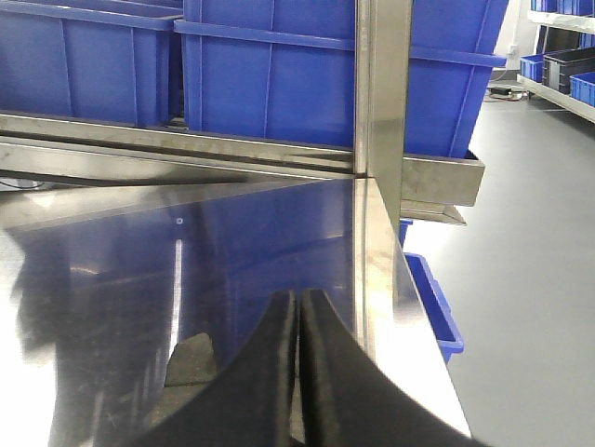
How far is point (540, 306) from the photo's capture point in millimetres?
1581

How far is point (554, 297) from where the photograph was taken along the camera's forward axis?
162.7 cm

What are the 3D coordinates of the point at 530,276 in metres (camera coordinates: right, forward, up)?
(0.881, 1.742, -0.250)

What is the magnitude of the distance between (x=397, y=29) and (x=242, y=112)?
260 mm

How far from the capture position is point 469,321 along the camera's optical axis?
1515 mm

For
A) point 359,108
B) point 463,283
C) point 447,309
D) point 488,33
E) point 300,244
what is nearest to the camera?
point 300,244

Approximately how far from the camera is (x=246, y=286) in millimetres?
402

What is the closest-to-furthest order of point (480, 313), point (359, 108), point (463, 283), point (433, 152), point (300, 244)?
point (300, 244) < point (359, 108) < point (433, 152) < point (480, 313) < point (463, 283)

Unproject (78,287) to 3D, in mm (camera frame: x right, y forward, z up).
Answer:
(-191, 405, -68)

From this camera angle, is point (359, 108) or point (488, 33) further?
point (488, 33)

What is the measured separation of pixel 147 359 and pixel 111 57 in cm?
49.7

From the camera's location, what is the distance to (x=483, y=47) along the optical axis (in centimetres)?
64.4

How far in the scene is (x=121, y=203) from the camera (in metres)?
0.573

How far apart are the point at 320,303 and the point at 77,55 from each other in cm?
68.4

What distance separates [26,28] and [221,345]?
57.5cm

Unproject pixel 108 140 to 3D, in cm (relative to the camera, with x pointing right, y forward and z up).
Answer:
(-27.3, 67.1, 10.1)

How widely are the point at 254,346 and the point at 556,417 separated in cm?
138.2

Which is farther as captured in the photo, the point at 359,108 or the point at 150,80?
the point at 150,80

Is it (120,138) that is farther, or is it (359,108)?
(120,138)

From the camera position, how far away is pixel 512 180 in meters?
2.546

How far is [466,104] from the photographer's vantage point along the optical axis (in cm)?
67.8

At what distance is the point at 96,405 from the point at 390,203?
456mm

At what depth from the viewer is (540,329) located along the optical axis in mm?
1482
